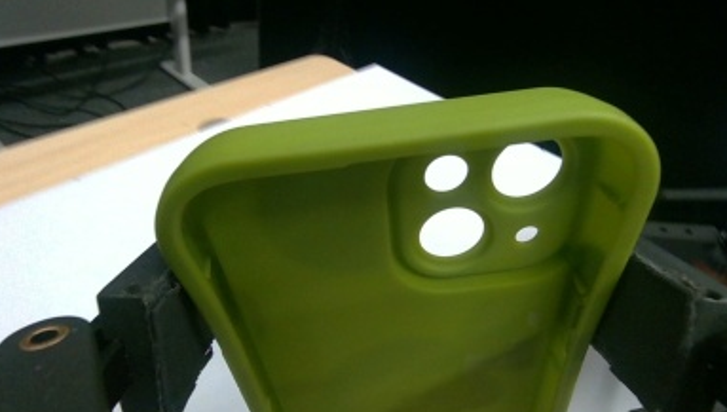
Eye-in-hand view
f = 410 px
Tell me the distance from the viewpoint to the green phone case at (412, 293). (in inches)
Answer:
3.3in
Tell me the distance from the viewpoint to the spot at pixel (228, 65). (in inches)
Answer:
74.6in
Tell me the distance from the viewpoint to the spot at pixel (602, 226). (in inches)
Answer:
2.9in
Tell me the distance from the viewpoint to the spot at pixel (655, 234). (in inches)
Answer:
8.6in
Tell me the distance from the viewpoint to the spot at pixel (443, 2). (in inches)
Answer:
43.0in
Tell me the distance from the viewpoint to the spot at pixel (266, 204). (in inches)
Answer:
2.8in
